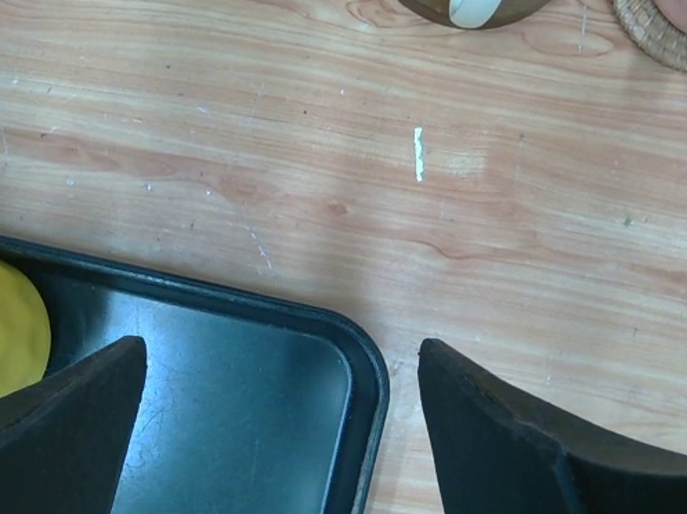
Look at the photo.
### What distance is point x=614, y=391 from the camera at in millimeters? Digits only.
272

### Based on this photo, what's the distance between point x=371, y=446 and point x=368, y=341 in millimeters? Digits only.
48

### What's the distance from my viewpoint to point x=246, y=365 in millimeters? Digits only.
260

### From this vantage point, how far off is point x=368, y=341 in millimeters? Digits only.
240

